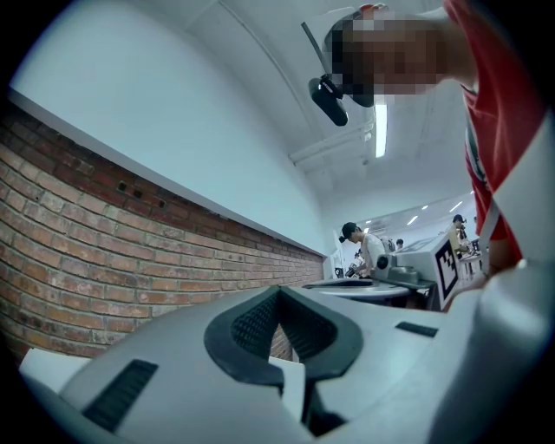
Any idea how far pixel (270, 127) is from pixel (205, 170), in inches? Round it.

59 inches or so.

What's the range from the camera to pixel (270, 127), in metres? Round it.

Its depth is about 1.61 metres.

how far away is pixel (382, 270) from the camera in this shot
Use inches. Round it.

Approximately 5 inches.

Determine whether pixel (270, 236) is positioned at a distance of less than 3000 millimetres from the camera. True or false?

True.

